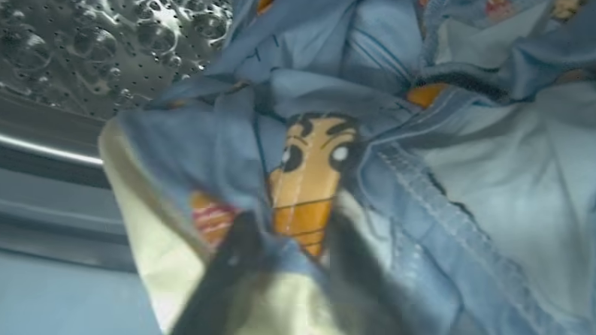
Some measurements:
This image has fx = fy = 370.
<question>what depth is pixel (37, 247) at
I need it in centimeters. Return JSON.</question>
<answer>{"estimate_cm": 11}</answer>
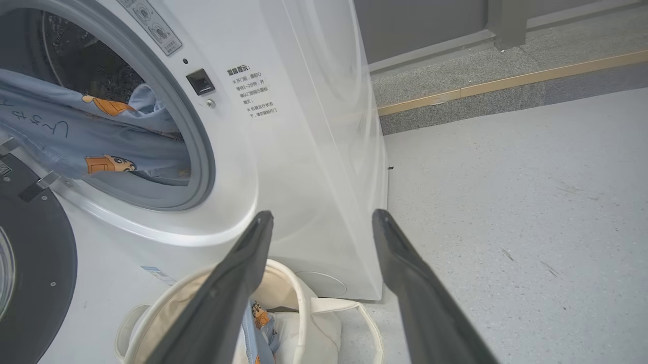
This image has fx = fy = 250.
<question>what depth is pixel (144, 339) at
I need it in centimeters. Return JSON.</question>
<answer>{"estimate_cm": 39}</answer>
